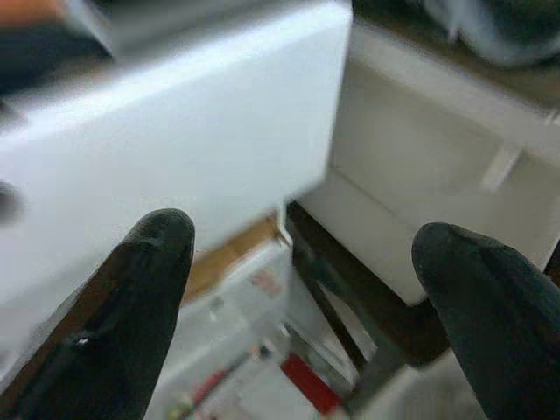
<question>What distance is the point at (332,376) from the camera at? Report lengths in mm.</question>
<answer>843 mm from the camera.</answer>
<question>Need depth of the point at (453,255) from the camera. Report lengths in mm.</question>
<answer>85 mm, roughly.</answer>
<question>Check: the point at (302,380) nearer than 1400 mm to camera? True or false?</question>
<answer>true</answer>
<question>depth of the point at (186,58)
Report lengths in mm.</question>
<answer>That's 171 mm.</answer>
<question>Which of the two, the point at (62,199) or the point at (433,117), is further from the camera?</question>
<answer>The more distant is the point at (433,117).</answer>
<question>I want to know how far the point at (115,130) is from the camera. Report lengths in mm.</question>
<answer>It's about 161 mm away.</answer>
